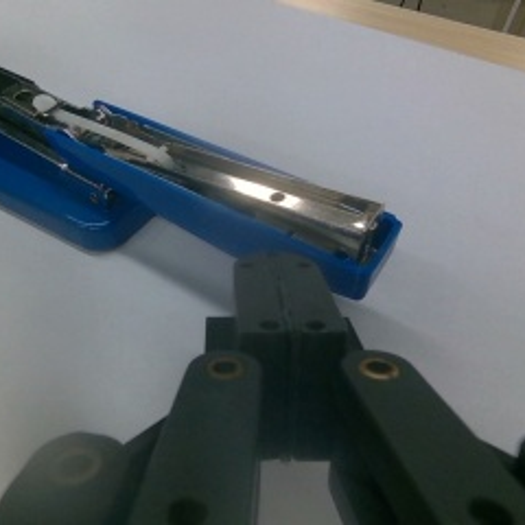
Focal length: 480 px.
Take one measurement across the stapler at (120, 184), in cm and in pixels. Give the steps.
Actual size ≈ 4.8 cm
Opposite edges: (93, 253), (147, 119)
Size in pixels = √((147 - 93)² + (253 - 119)²) = 144 px
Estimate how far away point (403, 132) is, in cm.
21.2
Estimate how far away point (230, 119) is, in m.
0.218
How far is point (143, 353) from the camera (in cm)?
13.8
